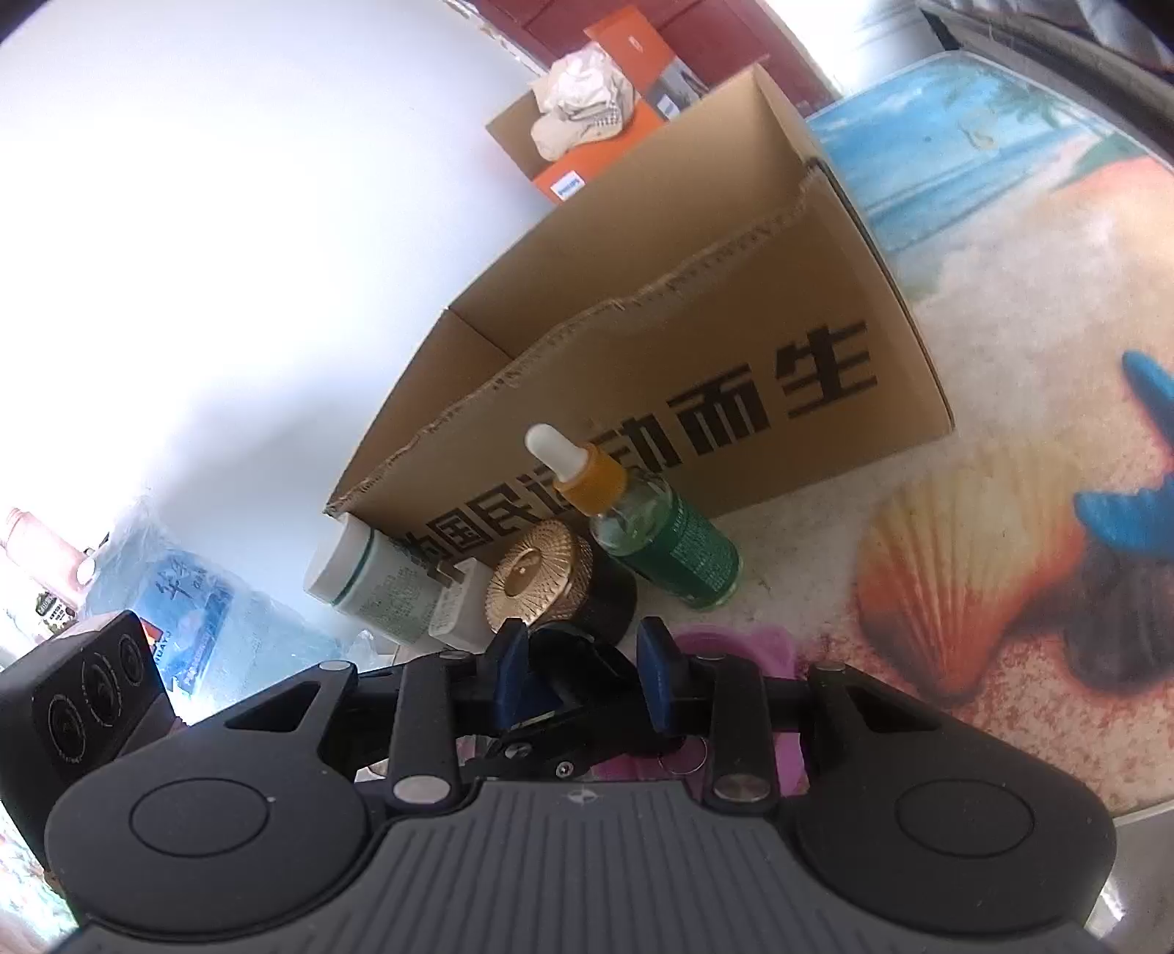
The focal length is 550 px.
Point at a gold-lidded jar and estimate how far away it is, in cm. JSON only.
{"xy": [552, 577], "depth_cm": 21.9}
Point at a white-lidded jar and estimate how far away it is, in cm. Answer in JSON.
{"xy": [360, 571], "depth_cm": 26.8}
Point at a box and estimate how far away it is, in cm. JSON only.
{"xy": [706, 316], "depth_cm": 14.7}
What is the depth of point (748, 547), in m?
0.211
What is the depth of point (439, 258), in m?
1.166
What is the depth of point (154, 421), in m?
0.699
